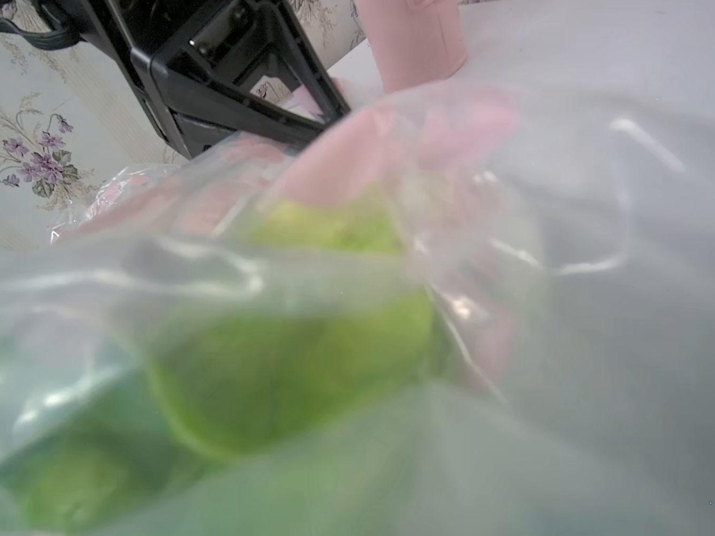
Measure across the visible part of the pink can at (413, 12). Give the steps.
Physical size ≈ 8.8 cm
Opposite edges: (362, 26), (457, 2)
Size in the image = √((457 − 362)² + (26 − 2)²) = 98 px
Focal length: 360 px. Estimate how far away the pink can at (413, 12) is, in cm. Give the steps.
Distance = focal length × physical size ÷ size in the image = 360 × 8.8 ÷ 98 = 32.3 cm
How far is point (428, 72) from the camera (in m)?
0.358
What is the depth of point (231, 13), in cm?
15.1
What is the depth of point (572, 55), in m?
0.281
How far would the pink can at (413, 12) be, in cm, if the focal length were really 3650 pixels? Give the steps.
Distance = focal length × physical size ÷ size in the image = 3650 × 8.8 ÷ 98 = 327.8 cm
